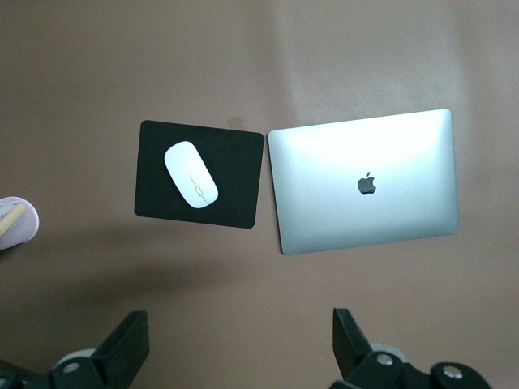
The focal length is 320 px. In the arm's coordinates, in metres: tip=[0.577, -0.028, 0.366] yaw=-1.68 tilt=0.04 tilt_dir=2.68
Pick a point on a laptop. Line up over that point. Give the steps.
Laptop: at (365, 181)
Spot straight below the gripper: (258, 207)
Error right in the picture ≈ 0.178 m
Error up in the picture ≈ 0.041 m
Picture right, in the arm's axes = (cos(yaw), sin(yaw)) = (cos(-1.68), sin(-1.68)) = (-0.109, -0.994)
Picture up, in the arm's axes = (-sin(yaw), cos(yaw)) = (0.994, -0.109)
Move = error right · picture right + error up · picture up = 0.178 · (-0.109, -0.994) + 0.041 · (0.994, -0.109) = (0.021, -0.181) m
New position = tip + move = (0.577, -0.028) + (0.021, -0.181) = (0.598, -0.209) m
Distance to move = √(0.021² + (-0.181)²) = 0.182 m
Lined up before moving (within 0.02 m)? 0.182 ≥ 0.02, so no
